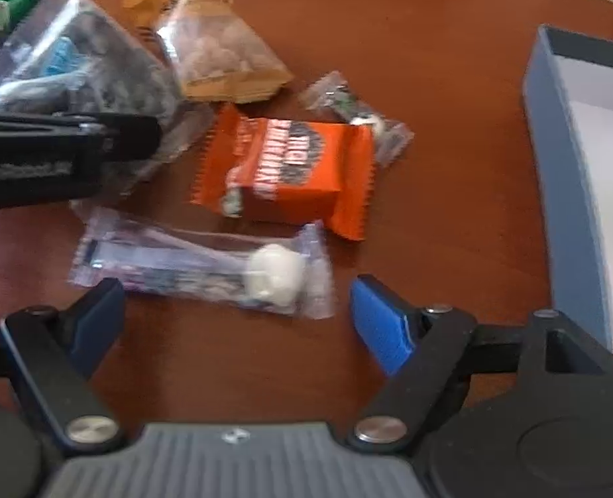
Looking at the surface at (525, 103) and the surface at (207, 190), the one further back is the surface at (525, 103).
The surface at (302, 87) sits 24.1cm from the camera.
From the lens, the surface at (518, 48) is about 26.6cm away.
In camera coordinates, the surface at (313, 410) has a depth of 15.4cm.
The photo places the surface at (254, 261) at a depth of 17.2cm.
